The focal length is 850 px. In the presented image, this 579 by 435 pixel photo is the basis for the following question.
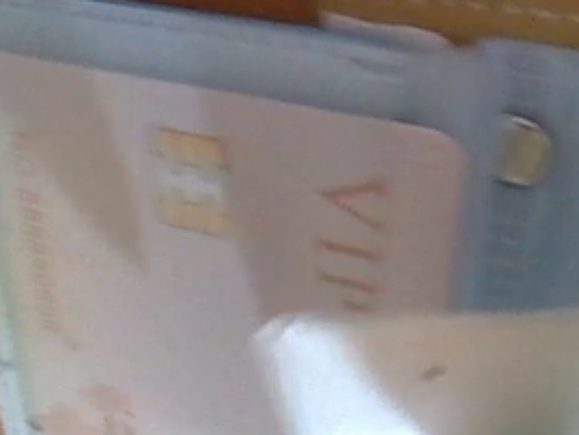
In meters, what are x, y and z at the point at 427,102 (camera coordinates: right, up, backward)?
(0.013, 0.011, -0.082)

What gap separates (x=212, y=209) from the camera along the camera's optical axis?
0.097 m

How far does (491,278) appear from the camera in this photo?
8.8 cm

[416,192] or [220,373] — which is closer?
[416,192]

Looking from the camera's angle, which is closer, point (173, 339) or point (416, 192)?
point (416, 192)

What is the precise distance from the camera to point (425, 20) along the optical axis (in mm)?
78

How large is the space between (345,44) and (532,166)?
2.2 cm

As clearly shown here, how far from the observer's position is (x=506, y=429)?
9.2cm

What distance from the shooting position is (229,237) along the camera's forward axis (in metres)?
0.098

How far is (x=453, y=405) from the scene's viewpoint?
0.306 feet

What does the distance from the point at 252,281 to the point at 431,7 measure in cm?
3.9

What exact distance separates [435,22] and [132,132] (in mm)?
38

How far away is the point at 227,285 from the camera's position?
10.1 centimetres

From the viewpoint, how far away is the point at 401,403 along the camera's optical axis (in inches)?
3.75

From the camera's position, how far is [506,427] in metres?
0.092

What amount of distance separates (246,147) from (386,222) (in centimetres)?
1.7

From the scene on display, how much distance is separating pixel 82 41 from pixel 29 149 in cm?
1.7

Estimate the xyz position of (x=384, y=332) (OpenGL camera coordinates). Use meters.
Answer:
(0.011, -0.013, -0.094)

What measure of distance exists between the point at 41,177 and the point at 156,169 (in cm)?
1.7

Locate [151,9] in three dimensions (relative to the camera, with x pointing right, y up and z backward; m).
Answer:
(-0.014, 0.021, -0.089)
